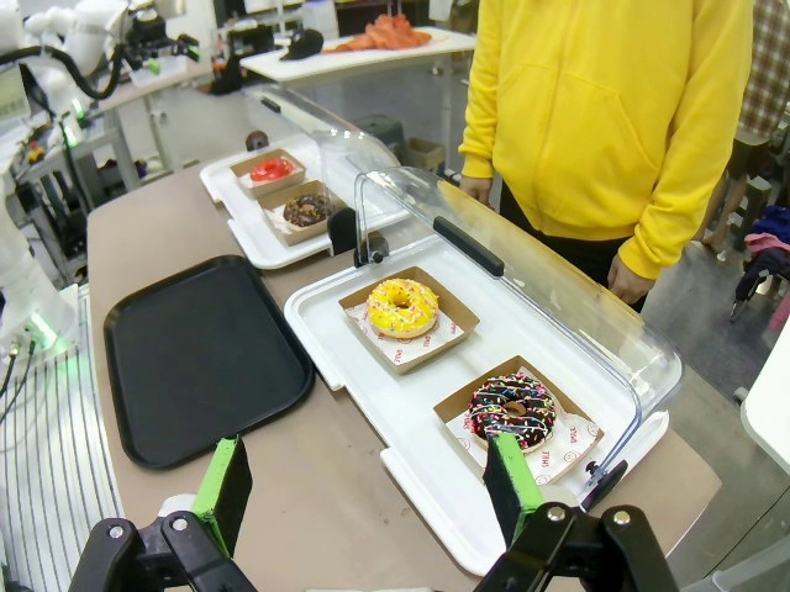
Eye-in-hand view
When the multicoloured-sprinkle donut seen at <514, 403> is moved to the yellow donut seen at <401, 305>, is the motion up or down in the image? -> up
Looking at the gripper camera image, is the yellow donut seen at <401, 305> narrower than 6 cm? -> No.
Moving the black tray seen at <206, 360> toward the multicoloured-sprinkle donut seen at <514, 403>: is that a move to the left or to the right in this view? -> right
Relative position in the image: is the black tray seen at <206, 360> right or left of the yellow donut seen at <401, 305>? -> left
